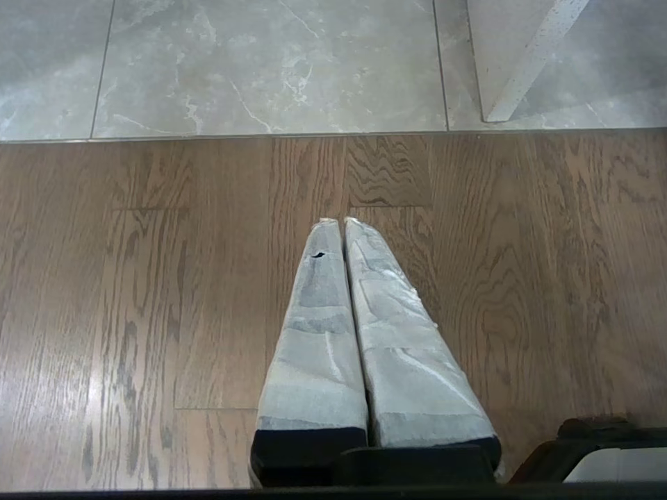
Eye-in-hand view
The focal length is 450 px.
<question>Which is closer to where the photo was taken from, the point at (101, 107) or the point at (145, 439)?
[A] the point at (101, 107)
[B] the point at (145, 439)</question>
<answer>B</answer>
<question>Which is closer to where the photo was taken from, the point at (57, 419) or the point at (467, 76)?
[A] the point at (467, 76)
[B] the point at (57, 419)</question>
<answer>B</answer>
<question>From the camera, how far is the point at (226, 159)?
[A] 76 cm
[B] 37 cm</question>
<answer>A</answer>
